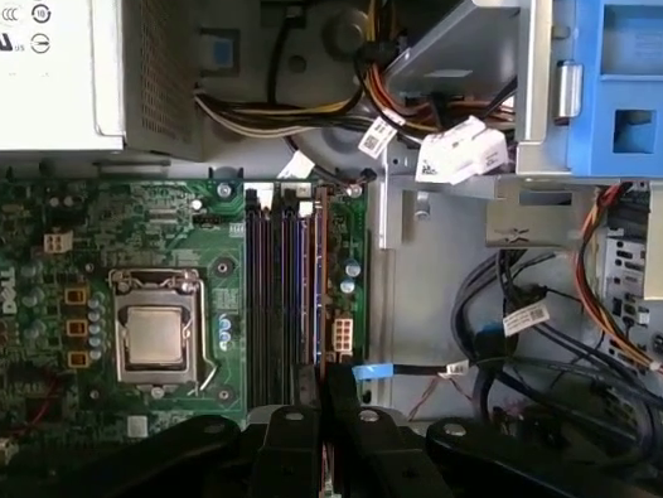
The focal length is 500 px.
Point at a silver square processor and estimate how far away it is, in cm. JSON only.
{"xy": [153, 339], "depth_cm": 28.0}
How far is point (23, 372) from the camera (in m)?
0.285
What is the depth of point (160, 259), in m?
0.281
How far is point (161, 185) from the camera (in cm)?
27.7
